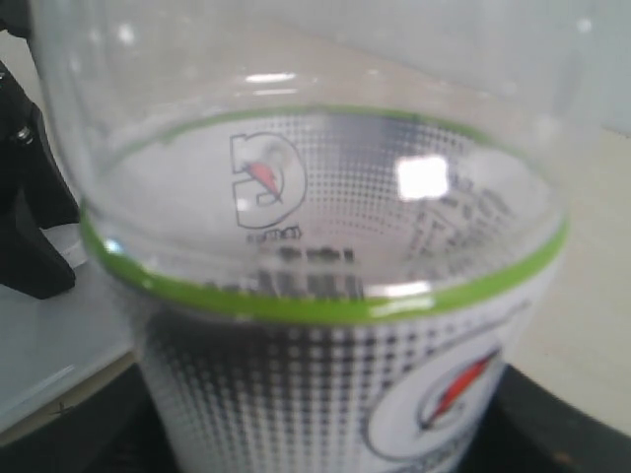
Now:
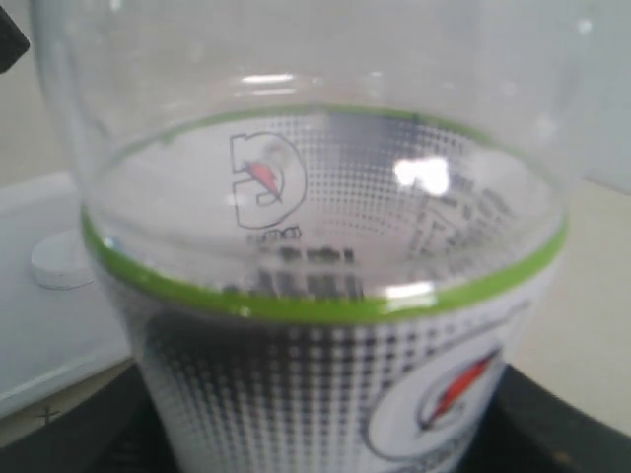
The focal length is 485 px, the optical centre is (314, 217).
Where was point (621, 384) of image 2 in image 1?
[592, 331]
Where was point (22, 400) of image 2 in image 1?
[38, 402]
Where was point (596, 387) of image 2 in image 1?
[568, 336]
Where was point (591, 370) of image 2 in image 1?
[563, 319]
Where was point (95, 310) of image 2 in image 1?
[95, 307]
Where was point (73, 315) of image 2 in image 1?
[75, 314]
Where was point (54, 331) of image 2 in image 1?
[60, 331]
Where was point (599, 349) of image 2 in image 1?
[572, 297]
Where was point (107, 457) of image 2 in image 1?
on the gripper
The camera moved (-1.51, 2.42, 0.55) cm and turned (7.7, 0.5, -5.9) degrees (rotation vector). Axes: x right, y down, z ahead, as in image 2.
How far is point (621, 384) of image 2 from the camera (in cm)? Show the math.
Match in image 1: (592, 331)
Lens distortion: small
Corrected for the turn = (592, 331) rotated by (-7.7, -0.5, 5.9) degrees = (582, 431)
Disparity in y = 431 - 384 = 47 px
Pixels from centre = 431 - 217 = 214 px
Depth = (focal length * move down - pixels from centre * move ahead) / disparity = (485 * 2.42 - 214 * 0.55) / 47 = (1173.7 - 117.7) / 47 = 1056 / 47 = 22.5 cm
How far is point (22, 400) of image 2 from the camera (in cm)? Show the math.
Match in image 1: (38, 402)
Lens distortion: small
Corrected for the turn = (38, 402) rotated by (-7.7, -0.5, 5.9) degrees = (-7, 450)
Disparity in y = 450 - 400 = 50 px
Pixels from centre = 450 - 217 = 233 px
Depth = (focal length * move down - pixels from centre * move ahead) / disparity = (485 * 2.42 - 233 * 0.55) / 50 = (1173.7 - 128.15) / 50 = 1045.55 / 50 = 20.9 cm
